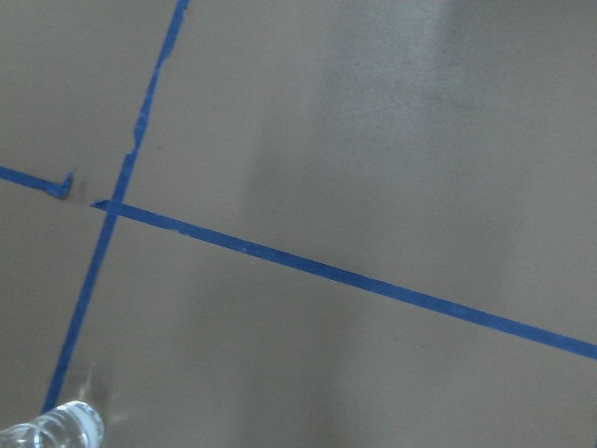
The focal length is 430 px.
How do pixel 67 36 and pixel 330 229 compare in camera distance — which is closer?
pixel 330 229

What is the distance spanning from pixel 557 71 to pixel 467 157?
0.317 ft

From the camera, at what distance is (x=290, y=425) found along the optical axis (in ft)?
1.07

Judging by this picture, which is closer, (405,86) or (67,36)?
(405,86)

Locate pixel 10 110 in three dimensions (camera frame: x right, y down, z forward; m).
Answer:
(-0.247, -0.096, 0.367)

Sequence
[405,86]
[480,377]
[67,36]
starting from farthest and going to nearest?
[67,36] → [405,86] → [480,377]

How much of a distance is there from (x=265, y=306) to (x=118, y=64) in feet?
0.78

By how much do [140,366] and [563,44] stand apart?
1.363 feet

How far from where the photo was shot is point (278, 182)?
34.3cm

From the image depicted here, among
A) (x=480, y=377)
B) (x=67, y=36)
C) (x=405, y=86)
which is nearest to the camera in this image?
(x=480, y=377)

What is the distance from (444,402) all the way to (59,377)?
0.30m

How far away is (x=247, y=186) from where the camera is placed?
13.56 inches

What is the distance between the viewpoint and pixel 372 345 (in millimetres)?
326

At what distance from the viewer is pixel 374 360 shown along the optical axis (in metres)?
0.33

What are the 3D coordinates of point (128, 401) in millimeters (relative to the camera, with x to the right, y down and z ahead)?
(-134, 140, 336)

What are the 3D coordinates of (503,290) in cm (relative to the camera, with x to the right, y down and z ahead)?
(15.2, 5.1, 32.2)

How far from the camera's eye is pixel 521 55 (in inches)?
13.24

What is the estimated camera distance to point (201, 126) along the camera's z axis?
352mm

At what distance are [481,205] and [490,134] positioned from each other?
5.6cm

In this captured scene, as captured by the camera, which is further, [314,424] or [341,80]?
[341,80]

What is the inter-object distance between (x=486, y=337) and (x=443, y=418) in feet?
0.22

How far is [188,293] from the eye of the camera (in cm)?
34.0

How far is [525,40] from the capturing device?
1.106 ft
